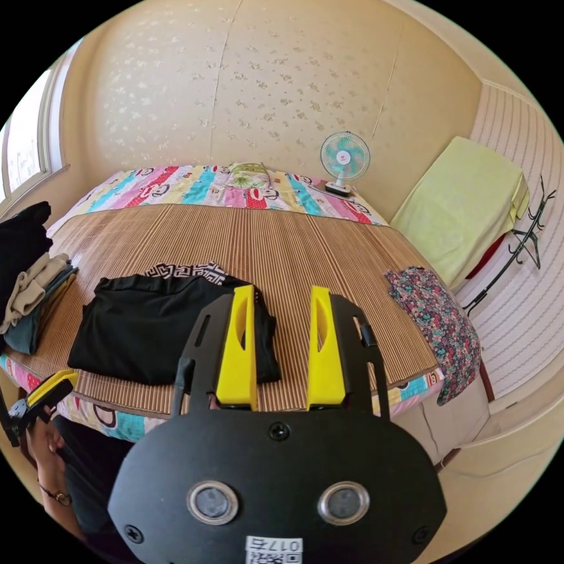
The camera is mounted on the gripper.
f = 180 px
Is the surface at (333,214) or the surface at (337,184) the nearer one?
Options: the surface at (337,184) | the surface at (333,214)
the surface at (333,214)
Is the surface at (353,241) or the surface at (144,429) the nearer one?
Options: the surface at (144,429) | the surface at (353,241)
the surface at (144,429)
Is the surface at (316,217) or the surface at (267,331) the nearer one?
Options: the surface at (316,217) | the surface at (267,331)
the surface at (267,331)
The surface at (333,214) is how far from the surface at (144,429)?
Options: 123 centimetres | 226 centimetres
123 centimetres
